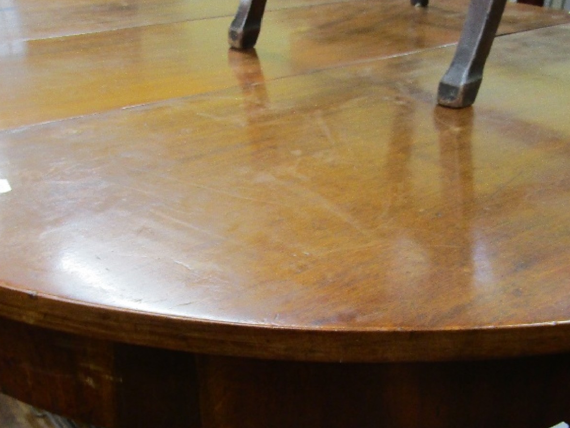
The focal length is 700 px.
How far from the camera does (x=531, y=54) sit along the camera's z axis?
97 cm

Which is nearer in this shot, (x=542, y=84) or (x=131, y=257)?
(x=131, y=257)

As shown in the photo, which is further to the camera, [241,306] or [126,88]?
[126,88]

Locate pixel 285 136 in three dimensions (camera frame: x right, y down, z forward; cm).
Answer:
(0, -7, 64)

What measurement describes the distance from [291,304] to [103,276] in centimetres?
11

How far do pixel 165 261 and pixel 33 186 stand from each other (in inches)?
6.3

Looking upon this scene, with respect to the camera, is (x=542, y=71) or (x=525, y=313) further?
(x=542, y=71)

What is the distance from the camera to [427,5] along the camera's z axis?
1311 millimetres

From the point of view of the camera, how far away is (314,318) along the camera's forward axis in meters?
0.37

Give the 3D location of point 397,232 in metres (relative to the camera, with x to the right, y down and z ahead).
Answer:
(0.08, 0.01, 0.47)

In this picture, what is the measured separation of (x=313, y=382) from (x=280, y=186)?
18cm

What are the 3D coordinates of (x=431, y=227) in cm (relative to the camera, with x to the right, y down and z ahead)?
(10, 1, 48)

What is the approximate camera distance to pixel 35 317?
394 millimetres

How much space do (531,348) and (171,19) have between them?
0.94 m

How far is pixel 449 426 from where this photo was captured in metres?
0.43

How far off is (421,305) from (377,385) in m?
0.06

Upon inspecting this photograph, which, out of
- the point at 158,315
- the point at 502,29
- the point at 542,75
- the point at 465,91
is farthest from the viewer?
the point at 502,29

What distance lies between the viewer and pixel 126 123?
67cm

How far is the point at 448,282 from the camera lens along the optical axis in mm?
414

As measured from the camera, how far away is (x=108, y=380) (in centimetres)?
44

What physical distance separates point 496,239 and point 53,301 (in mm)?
282

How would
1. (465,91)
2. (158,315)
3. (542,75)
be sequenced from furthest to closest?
(542,75), (465,91), (158,315)

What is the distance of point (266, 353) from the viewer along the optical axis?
1.23ft
